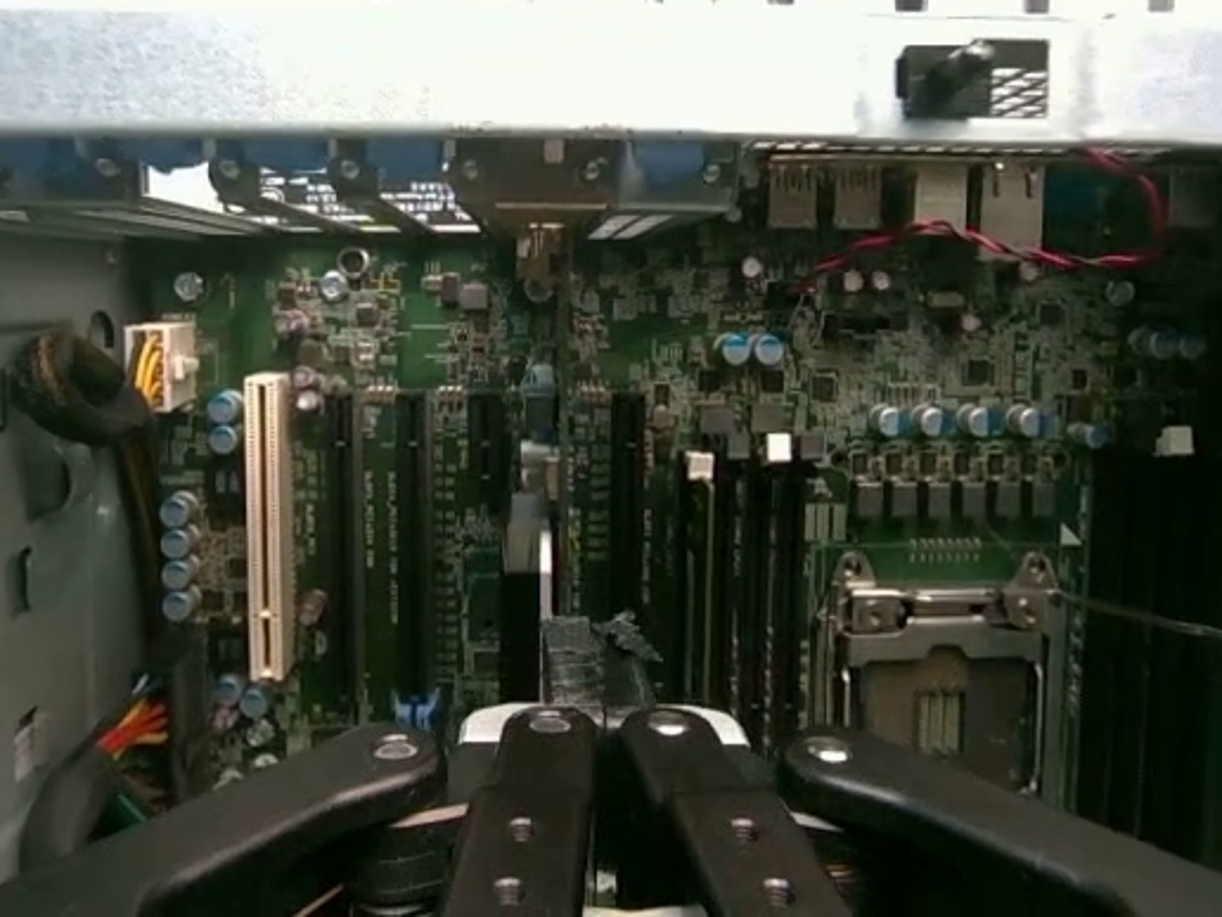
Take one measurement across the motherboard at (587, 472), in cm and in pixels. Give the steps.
Physical size ≈ 27.3 cm
Endpoints: (161, 461), (1087, 485)
Size in the image = √((1087 - 161)² + (485 - 461)²) = 926 px
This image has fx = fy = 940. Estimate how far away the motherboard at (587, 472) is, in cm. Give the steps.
Depth = focal length · physical size / size in the image = 940 · 27.3 / 926 = 27.7 cm
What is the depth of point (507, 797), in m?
0.091
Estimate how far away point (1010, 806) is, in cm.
9.1
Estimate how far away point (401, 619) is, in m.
0.273
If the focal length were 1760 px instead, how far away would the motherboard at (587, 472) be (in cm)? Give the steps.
Depth = focal length · physical size / size in the image = 1760 · 27.3 / 926 = 51.9 cm
